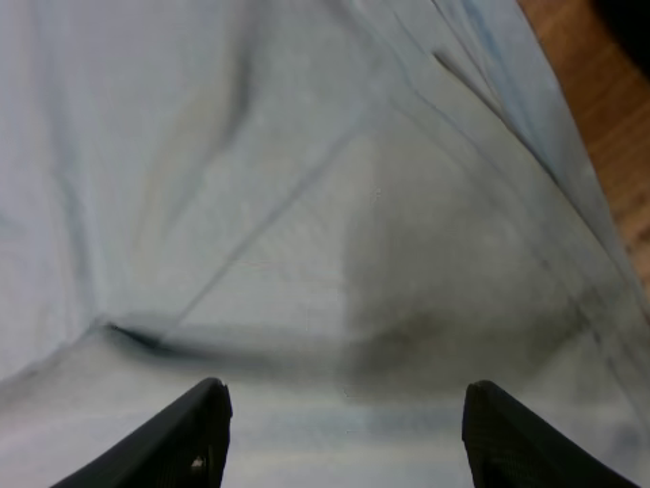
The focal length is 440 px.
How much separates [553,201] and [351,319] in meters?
0.077

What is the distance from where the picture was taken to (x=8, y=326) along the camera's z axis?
0.773ft

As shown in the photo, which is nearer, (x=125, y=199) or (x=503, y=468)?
(x=503, y=468)

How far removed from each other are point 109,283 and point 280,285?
0.085 m

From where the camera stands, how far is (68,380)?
23.5cm

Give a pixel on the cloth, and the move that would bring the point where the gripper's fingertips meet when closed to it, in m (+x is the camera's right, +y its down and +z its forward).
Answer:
(188, 163), offset (-0.053, -0.063, 0.063)

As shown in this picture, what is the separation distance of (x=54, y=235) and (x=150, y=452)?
0.167 m

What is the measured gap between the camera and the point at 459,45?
0.375ft

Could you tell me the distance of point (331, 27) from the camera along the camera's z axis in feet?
0.408

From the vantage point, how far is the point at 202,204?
16.3cm

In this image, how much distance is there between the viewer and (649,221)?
0.113m

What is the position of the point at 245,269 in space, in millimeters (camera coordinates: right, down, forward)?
(-30, 9, 167)

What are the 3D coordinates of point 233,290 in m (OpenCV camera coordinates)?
(-0.035, 0.018, 0.173)

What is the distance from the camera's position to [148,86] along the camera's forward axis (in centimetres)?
15.3

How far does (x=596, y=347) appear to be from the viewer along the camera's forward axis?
5.15 inches

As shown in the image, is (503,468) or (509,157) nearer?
(503,468)

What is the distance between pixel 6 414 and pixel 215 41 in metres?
0.265

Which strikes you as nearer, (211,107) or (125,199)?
(211,107)
